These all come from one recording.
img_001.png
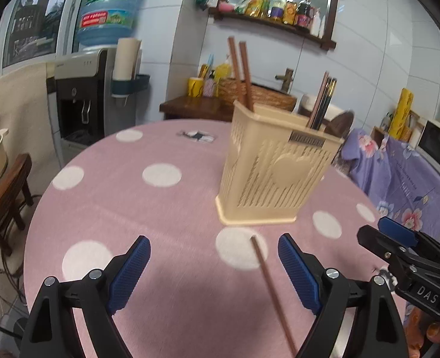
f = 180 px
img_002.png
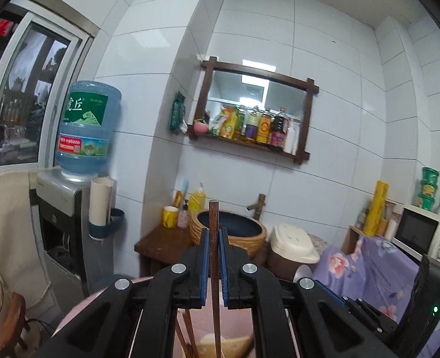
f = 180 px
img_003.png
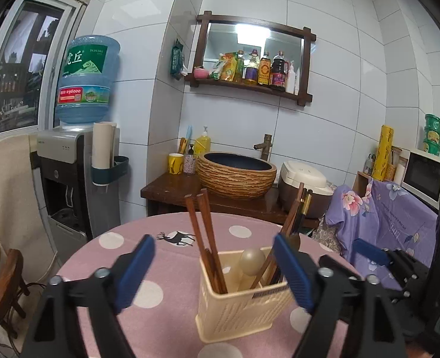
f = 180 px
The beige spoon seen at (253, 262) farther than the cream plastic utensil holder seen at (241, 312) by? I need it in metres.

0.044 metres.

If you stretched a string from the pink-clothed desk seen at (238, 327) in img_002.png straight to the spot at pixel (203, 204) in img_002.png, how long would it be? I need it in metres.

0.785 metres.

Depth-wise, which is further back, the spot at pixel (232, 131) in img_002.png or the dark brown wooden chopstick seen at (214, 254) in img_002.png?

The spot at pixel (232, 131) in img_002.png.

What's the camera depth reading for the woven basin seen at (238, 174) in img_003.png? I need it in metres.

0.723 metres.

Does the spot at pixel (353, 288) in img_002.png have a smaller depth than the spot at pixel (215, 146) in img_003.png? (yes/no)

Yes.

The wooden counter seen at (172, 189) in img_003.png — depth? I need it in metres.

0.810 metres.

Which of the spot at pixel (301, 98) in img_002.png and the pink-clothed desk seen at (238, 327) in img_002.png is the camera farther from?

The spot at pixel (301, 98) in img_002.png.

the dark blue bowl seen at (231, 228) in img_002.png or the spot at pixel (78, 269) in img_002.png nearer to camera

The spot at pixel (78, 269) in img_002.png.

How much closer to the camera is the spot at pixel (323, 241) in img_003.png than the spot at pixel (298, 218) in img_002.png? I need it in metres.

0.407 metres.

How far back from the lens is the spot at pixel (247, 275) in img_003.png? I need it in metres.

0.235 metres.

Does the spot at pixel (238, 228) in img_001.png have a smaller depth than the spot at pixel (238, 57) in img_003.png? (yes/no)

Yes.

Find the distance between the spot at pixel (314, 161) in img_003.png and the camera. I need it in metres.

1.105 metres.

